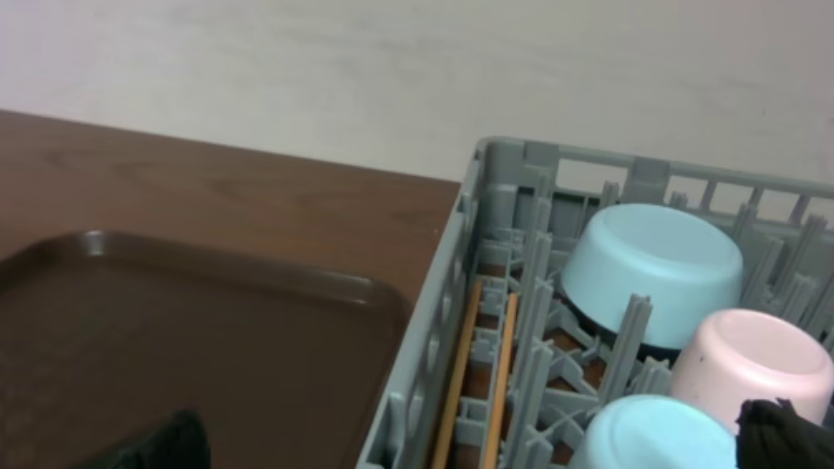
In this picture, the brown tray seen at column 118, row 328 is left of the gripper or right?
left
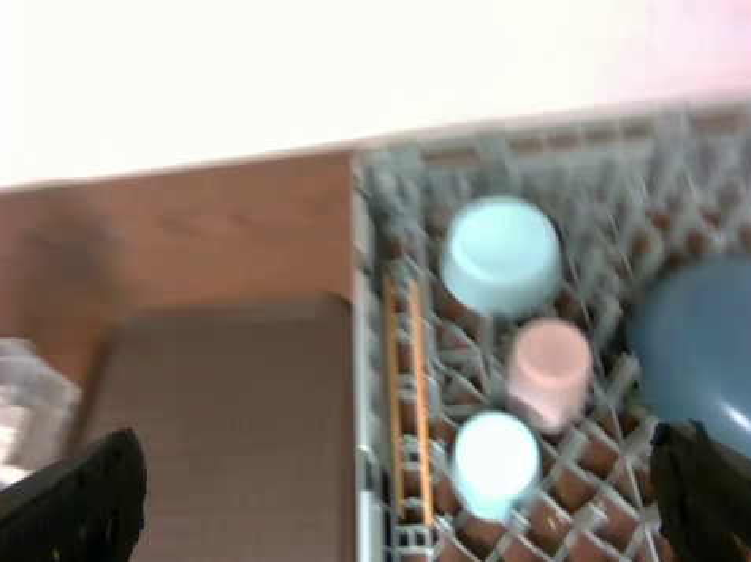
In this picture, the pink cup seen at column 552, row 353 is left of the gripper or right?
right
